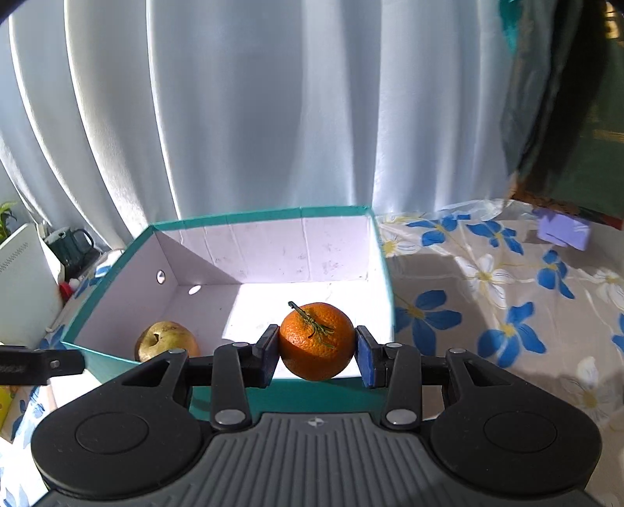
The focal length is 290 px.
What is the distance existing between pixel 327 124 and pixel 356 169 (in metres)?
0.090

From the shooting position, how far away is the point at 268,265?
37.0cm

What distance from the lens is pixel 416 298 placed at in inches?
13.35

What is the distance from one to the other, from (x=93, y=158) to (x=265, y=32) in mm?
400

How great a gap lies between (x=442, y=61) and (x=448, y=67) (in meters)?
0.012

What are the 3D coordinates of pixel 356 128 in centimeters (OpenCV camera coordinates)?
(6.3, -20.7, 41.4)

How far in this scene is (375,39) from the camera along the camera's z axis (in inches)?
12.70

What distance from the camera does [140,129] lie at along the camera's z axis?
1.210ft

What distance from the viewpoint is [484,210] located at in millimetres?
470

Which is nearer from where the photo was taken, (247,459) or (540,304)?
(247,459)

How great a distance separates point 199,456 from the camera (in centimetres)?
4.3

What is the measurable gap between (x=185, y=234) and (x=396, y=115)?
13.82 inches

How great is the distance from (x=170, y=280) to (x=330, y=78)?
0.375 metres

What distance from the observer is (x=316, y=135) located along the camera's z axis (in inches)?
16.65

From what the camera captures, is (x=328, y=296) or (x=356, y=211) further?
(x=328, y=296)

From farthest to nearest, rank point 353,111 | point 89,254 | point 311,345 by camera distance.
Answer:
point 89,254 → point 353,111 → point 311,345

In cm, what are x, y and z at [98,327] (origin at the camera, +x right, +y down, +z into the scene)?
(-22.9, 6.8, 23.9)

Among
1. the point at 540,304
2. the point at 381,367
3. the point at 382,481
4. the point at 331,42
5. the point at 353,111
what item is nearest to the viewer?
the point at 382,481

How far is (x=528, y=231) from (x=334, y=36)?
45.6 centimetres

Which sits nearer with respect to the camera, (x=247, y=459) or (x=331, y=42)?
(x=247, y=459)

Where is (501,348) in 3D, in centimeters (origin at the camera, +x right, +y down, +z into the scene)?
(20.2, 9.3, 26.0)

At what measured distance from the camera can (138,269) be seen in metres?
0.317

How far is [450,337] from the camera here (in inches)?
11.29
